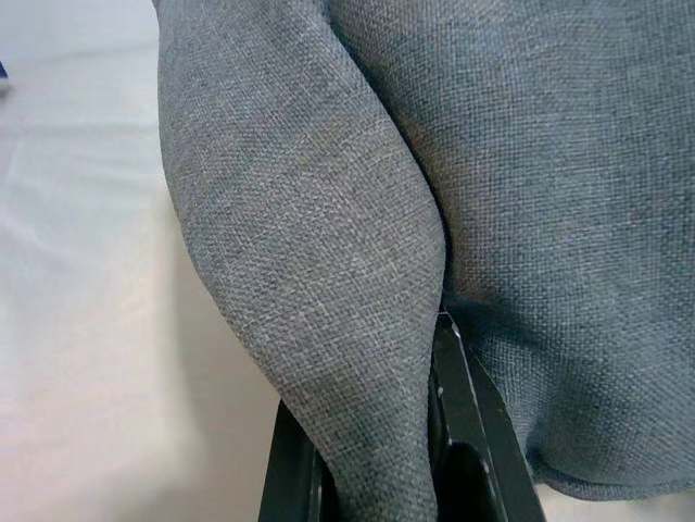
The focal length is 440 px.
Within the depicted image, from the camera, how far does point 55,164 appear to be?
44.0 centimetres

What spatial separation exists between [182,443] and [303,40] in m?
0.24

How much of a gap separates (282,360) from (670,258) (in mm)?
64

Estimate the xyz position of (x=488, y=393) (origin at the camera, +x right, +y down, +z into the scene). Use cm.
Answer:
(2.2, 2.1, 7.0)

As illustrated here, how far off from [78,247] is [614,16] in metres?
0.39

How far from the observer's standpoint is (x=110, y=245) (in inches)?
14.07

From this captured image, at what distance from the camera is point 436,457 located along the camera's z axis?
6.5 cm

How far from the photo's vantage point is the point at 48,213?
1.279 ft

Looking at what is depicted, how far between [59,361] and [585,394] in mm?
317

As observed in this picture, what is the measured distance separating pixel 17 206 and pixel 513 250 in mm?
467

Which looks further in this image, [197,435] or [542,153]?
[197,435]

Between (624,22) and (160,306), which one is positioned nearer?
(624,22)

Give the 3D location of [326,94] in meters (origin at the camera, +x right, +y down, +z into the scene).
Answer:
(-0.004, -0.028, 0.075)

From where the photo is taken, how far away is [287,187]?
7.1 centimetres

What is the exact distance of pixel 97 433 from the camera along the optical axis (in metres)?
0.26

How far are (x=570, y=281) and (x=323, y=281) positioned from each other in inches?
1.58

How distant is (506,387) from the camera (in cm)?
8.7

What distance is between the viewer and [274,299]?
0.06m

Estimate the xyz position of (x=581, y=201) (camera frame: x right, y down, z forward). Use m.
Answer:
(0.037, -0.009, 0.071)

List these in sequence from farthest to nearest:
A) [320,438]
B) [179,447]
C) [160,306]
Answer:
1. [160,306]
2. [179,447]
3. [320,438]

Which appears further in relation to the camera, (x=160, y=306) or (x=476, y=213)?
(x=160, y=306)

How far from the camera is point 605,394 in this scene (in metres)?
0.07

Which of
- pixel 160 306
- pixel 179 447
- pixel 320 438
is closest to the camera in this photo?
pixel 320 438
